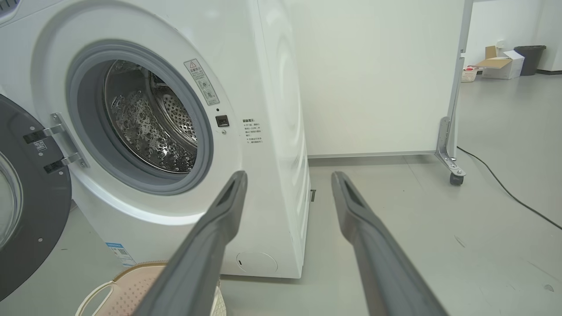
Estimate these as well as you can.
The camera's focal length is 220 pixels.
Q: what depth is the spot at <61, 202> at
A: 18.3 inches
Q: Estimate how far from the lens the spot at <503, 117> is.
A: 51.9 inches
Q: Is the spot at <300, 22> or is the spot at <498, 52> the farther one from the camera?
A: the spot at <498, 52>
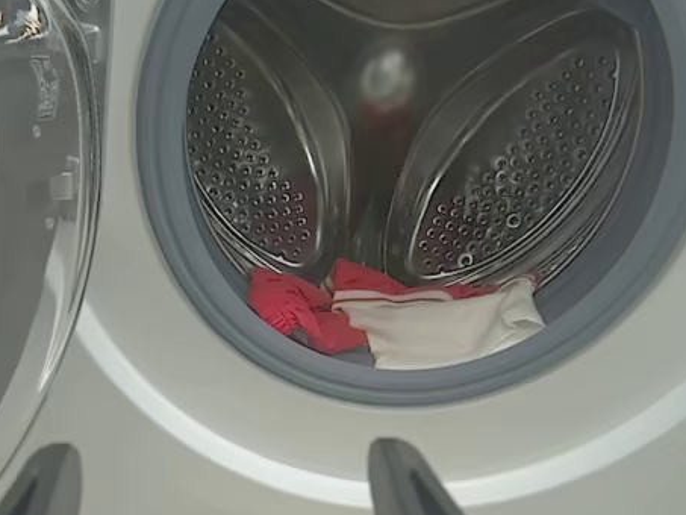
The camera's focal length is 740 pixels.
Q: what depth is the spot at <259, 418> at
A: 19.2 inches
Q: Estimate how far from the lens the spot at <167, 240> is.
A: 17.8 inches
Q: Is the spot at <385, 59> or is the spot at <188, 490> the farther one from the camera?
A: the spot at <385, 59>
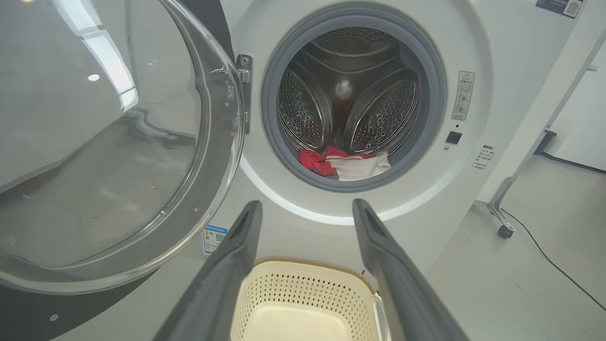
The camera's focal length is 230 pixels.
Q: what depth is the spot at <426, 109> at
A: 15.2 inches
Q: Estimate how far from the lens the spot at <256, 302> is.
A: 19.9 inches
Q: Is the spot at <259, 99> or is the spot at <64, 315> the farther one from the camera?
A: the spot at <259, 99>
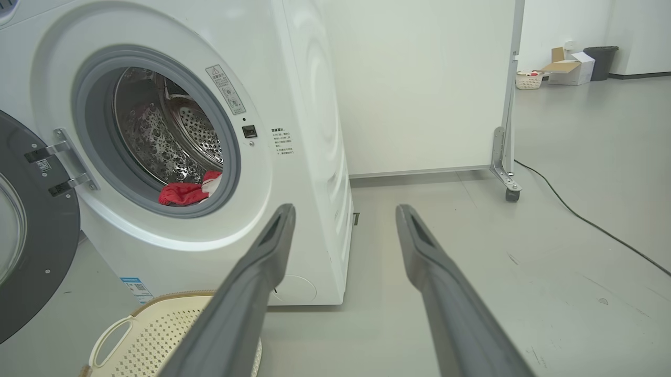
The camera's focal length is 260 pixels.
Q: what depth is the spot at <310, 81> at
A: 19.1 inches
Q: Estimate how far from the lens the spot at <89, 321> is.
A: 28.5 inches
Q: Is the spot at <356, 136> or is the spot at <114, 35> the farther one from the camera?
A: the spot at <356, 136>
